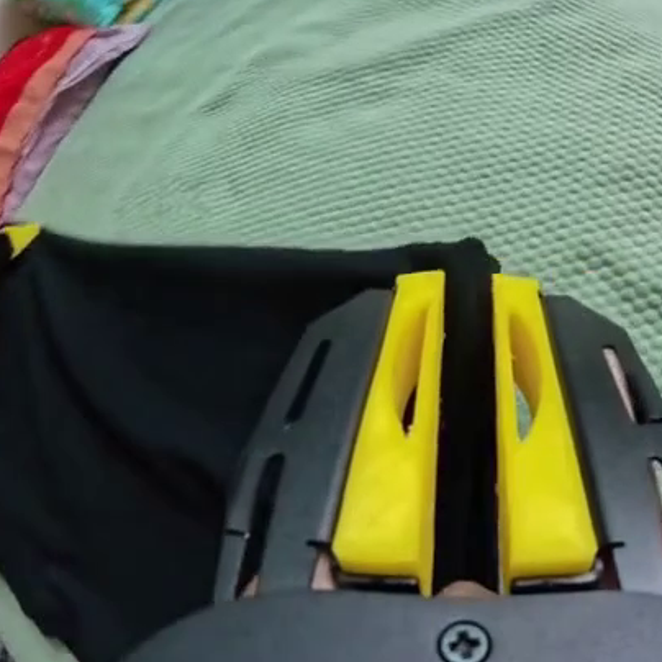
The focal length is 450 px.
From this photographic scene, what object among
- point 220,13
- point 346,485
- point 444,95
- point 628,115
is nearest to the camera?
point 346,485

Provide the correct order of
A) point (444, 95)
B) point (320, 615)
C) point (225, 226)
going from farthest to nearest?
1. point (225, 226)
2. point (444, 95)
3. point (320, 615)

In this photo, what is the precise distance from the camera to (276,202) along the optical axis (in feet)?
0.896

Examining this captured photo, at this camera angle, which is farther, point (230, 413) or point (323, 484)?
point (230, 413)

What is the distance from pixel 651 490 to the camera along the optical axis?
0.185 ft

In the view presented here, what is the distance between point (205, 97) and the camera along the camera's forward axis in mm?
381

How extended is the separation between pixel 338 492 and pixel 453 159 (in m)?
0.200

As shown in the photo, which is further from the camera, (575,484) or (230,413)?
(230,413)

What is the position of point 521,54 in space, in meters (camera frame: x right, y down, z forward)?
(0.108, -0.172, 0.231)

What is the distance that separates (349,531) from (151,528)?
217 mm

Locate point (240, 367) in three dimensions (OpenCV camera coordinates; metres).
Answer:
(-0.048, 0.019, 0.242)

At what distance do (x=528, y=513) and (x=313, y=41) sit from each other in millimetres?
374

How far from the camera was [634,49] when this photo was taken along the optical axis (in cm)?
19.3

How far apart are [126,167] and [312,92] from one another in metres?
0.211

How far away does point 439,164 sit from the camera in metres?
0.226

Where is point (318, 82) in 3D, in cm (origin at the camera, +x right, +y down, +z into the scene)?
(-1.7, -17.3, 29.9)

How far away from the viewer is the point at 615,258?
16.4cm

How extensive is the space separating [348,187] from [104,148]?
1.164 feet

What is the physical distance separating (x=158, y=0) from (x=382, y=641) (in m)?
0.817

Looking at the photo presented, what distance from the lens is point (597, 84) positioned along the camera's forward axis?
198 millimetres

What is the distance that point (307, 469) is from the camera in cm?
7.6

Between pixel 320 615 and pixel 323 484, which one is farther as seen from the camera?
pixel 323 484

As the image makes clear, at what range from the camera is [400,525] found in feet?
0.215
